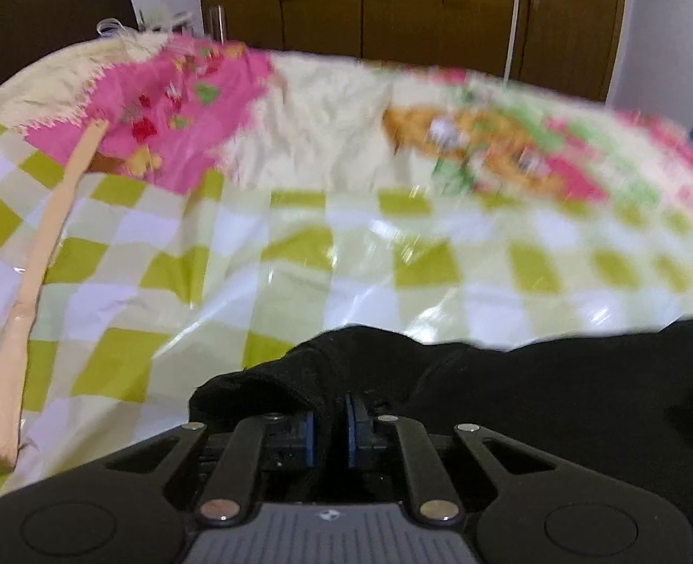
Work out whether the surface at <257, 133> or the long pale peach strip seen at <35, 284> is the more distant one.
surface at <257, 133>

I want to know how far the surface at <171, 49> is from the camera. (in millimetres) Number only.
647

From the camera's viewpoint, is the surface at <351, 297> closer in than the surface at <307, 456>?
Nope.

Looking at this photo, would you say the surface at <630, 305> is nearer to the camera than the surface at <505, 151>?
Yep.

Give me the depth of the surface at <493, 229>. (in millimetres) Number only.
344

